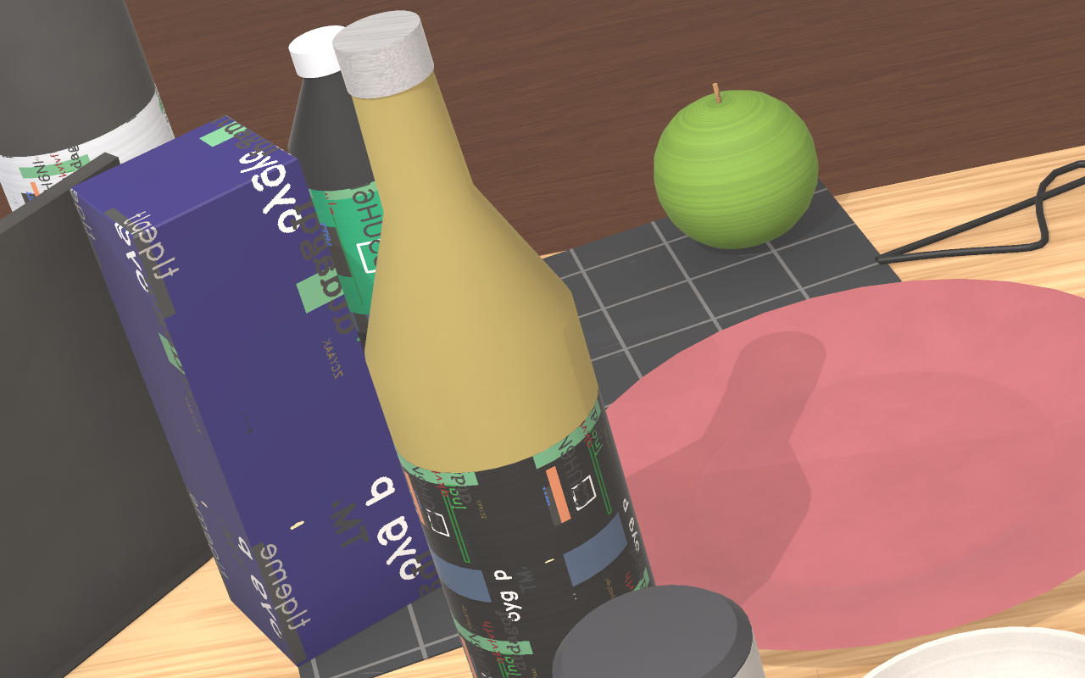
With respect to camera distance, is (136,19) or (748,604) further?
(136,19)

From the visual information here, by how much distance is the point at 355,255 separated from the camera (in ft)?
4.019

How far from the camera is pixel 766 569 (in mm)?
1014

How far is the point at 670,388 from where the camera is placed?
1133 millimetres

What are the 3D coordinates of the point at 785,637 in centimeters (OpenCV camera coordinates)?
(9.3, 11.4, 95.2)

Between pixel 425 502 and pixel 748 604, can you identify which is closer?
pixel 425 502

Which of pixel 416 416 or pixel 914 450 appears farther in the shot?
pixel 914 450

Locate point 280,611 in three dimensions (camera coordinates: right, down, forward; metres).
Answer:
(-0.109, 0.113, 1.032)

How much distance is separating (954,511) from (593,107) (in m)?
2.445

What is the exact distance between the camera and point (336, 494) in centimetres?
102.7

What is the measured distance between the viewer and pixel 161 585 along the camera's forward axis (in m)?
1.116

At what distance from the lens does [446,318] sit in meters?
0.836

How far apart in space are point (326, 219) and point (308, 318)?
0.233 metres

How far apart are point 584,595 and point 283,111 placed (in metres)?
2.869

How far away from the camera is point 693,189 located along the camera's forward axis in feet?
4.003

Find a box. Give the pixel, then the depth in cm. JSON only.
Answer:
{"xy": [259, 383], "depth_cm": 99.2}

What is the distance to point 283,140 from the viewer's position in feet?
11.821

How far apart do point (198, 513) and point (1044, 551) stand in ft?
1.183
